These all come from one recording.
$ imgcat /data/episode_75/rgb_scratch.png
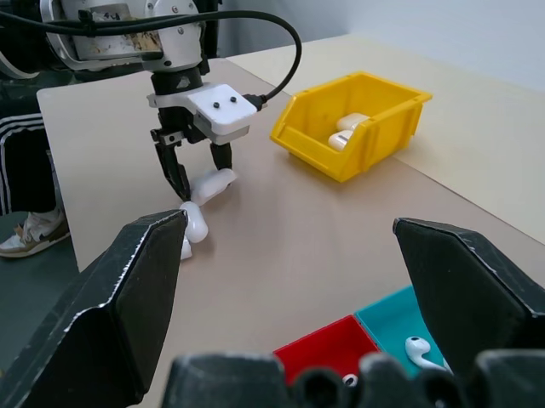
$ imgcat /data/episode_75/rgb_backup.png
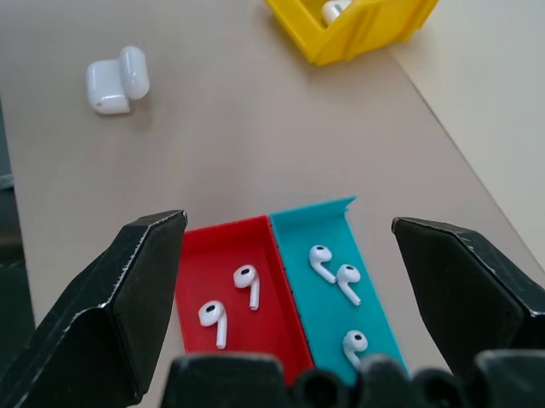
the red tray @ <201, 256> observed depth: 0.240 m
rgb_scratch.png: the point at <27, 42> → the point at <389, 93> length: 0.391 m
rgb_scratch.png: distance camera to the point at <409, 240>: 0.093 m
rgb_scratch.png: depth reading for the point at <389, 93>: 0.440 m
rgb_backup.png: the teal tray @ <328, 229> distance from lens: 0.267 m
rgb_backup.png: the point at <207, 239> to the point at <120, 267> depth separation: 0.169 m
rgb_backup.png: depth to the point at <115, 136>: 0.274 m
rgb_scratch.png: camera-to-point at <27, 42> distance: 0.256 m
